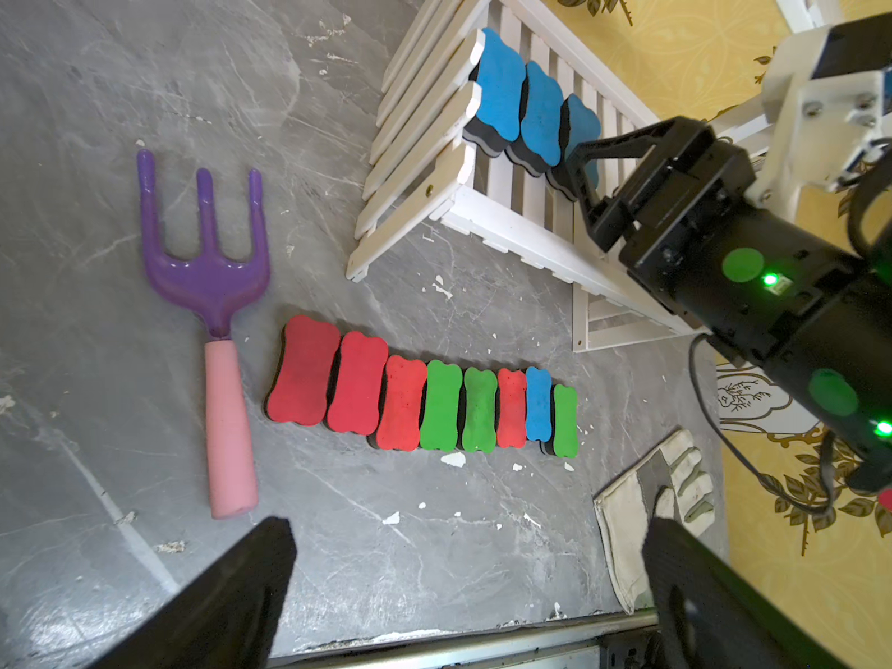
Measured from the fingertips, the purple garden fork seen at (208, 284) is 9.6 in away.
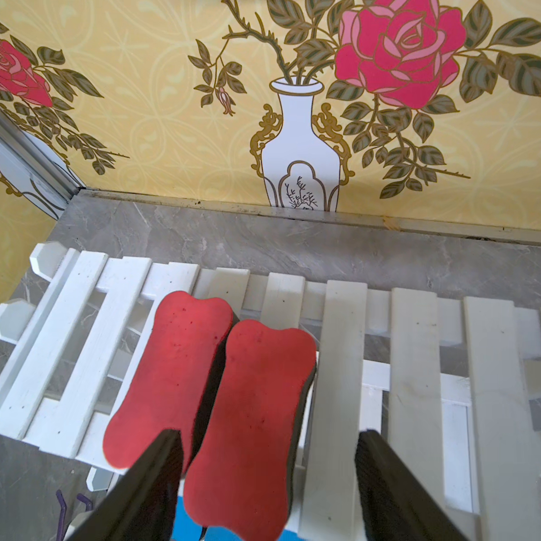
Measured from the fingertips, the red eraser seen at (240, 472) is 0.8 in away.
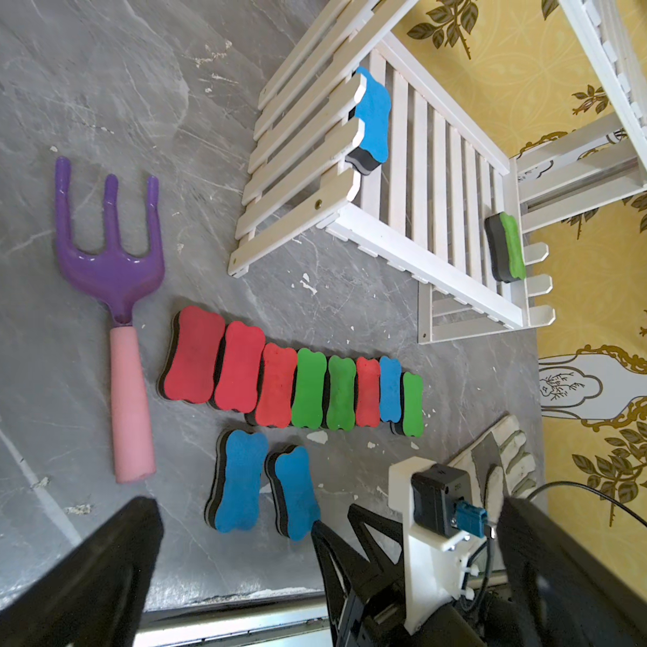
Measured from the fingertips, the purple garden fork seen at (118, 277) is 9.8 in away.
